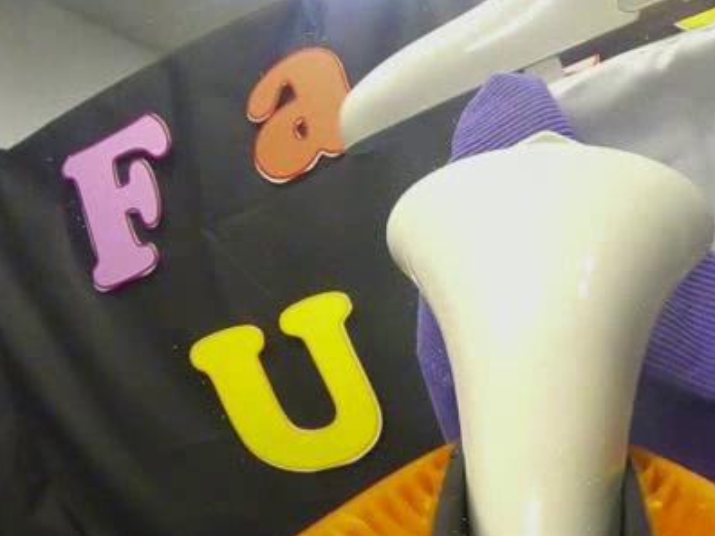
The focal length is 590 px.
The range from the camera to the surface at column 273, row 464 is 94 cm.
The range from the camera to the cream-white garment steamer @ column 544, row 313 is 12 cm.
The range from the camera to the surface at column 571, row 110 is 25 cm.
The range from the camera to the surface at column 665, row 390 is 22 cm.
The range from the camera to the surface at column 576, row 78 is 25 cm.
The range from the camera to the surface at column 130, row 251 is 102 cm.
